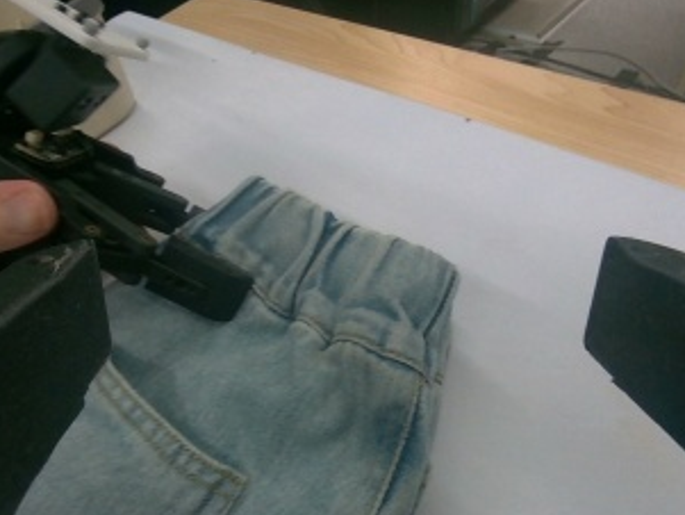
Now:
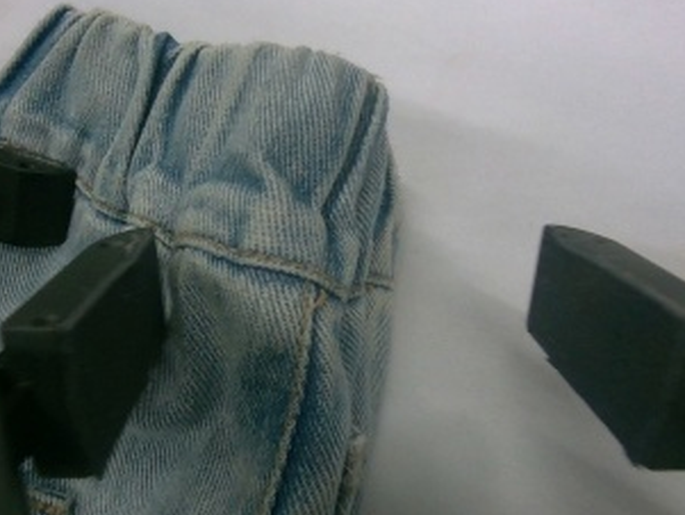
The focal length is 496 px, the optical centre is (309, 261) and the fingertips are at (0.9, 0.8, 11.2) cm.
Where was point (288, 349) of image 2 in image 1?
[405, 404]
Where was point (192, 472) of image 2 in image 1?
[331, 467]
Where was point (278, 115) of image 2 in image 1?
[407, 281]
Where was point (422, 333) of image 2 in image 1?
[457, 414]
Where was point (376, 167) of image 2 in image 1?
[448, 314]
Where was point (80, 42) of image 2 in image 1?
[275, 205]
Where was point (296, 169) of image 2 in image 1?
[413, 311]
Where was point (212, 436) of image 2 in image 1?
[345, 447]
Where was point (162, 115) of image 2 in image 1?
[325, 260]
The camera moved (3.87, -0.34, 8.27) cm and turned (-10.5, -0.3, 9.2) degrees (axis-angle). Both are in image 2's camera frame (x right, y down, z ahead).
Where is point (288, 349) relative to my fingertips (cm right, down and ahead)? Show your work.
Same point in image 1: (405, 404)
Lens distortion: small
With the camera's turn undone = (405, 404) rotated by (10.5, 0.3, -9.2) degrees = (418, 293)
Disparity in x = 418 − 288 = 130 px
Pixels from centre = 418 − 309 = 109 px
Depth = (focal length × move right − pixels from centre × move ahead) / disparity = (496 × 3.87 − 109 × 8.27) / 130 = (1919.52 − 901.43) / 130 = 1018.09 / 130 = 7.8 cm
Right of the camera = (x − centre x) × depth / focal length = (288 − 309) × 7.8 / 496 = -0.3 cm
Down from the camera = (y − centre y) × depth / focal length = (349 − 261) × 7.8 / 496 = 1.4 cm
From the fingertips = (right, down, depth) − fingertips = (-0.3, 1.4, 7.8) − (0.9, 0.8, 11.2) = (-1.2, 0.6, -3.4) cm
Between the fingers? maybe
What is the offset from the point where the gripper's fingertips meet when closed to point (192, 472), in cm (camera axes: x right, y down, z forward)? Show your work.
Same point in image 1: (331, 467)
Lens distortion: small
With the camera's turn undone = (331, 467) rotated by (10.5, 0.3, -9.2) degrees = (356, 361)
Disparity in x = 356 − 192 = 164 px
Pixels from centre = 356 − 309 = 47 px
Depth = (focal length × move right − pixels from centre × move ahead) / disparity = (496 × 3.87 − 47 × 8.27) / 164 = (1919.52 − 388.69) / 164 = 1530.83 / 164 = 9.3 cm
Right of the camera = (x − centre x) × depth / focal length = (192 − 309) × 9.3 / 496 = -2.2 cm
Down from the camera = (y − centre y) × depth / focal length = (472 − 261) × 9.3 / 496 = 4.0 cm
From the fingertips = (right, down, depth) − fingertips = (-2.2, 4.0, 9.3) − (0.9, 0.8, 11.2) = (-3.1, 3.2, -1.9) cm
Between the fingers? no
